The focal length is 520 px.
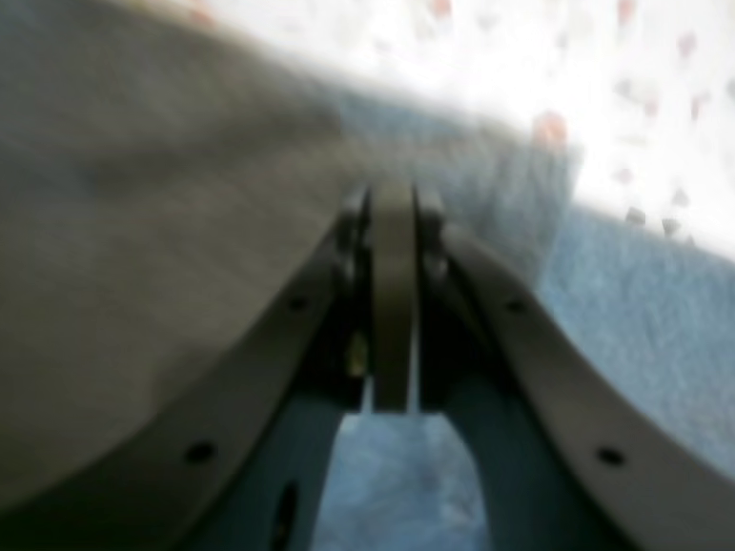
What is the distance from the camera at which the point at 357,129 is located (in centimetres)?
17.6

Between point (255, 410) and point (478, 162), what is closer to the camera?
point (255, 410)

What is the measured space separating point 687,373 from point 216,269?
0.171 metres

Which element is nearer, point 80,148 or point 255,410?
point 255,410

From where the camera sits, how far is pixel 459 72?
185 mm

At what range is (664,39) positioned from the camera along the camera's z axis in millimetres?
187

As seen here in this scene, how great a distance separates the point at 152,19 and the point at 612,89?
16.4cm

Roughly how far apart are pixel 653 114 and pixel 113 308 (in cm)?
19.9

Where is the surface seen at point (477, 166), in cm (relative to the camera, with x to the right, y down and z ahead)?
(3.9, -3.9, 18.2)

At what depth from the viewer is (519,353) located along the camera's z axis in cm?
7.2

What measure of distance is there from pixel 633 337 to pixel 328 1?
6.43 inches

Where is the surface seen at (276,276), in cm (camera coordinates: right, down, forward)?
(-2.8, 0.0, 16.8)

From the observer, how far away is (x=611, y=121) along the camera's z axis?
0.186 meters

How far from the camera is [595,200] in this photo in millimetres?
185

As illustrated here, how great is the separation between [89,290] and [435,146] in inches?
4.80

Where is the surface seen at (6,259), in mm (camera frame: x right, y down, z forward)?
(-111, -5, 169)

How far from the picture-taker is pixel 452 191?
0.587 feet

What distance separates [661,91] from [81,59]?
0.663 ft

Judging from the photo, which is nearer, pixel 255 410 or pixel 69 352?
pixel 255 410

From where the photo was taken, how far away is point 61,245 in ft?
0.557

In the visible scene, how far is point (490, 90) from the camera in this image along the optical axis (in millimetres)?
185
